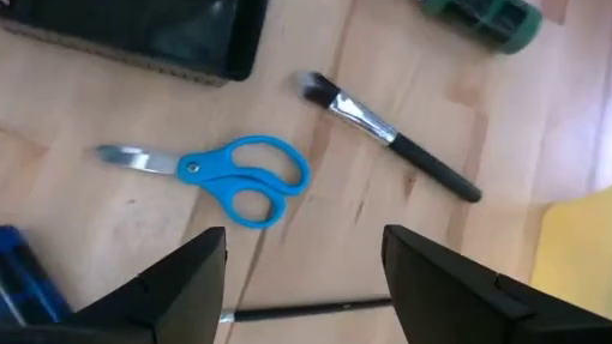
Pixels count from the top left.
Side of the blue scissors at x=237, y=177 the gripper is on (as seen in the image): right
Vertical direction of the thin paintbrush at x=307, y=311 from the blue scissors at x=237, y=177 in the frame: down
